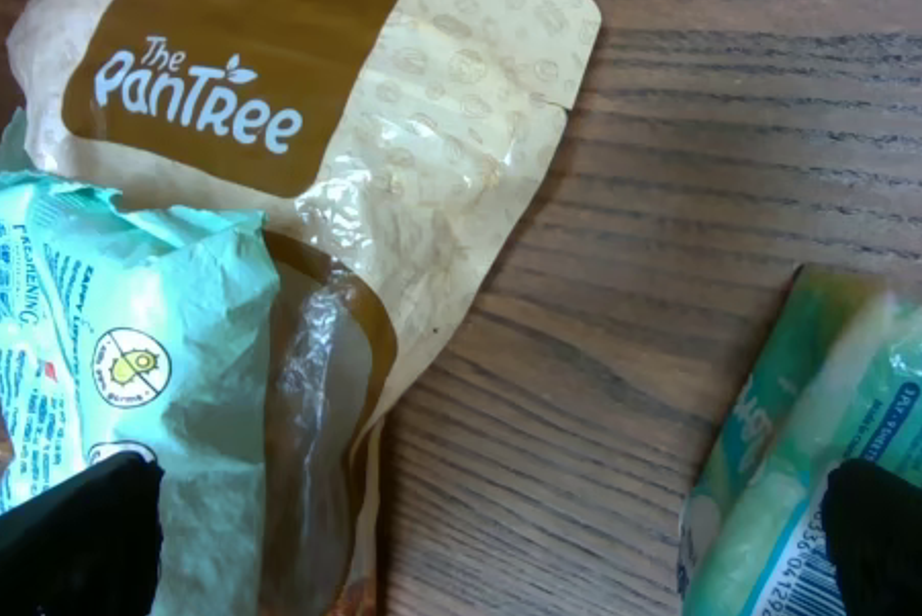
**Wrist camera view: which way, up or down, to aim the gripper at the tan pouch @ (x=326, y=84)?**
up

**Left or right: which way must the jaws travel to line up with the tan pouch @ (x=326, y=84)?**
left

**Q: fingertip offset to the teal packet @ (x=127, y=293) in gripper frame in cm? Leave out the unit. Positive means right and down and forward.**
(-5.9, -2.2, 1.7)

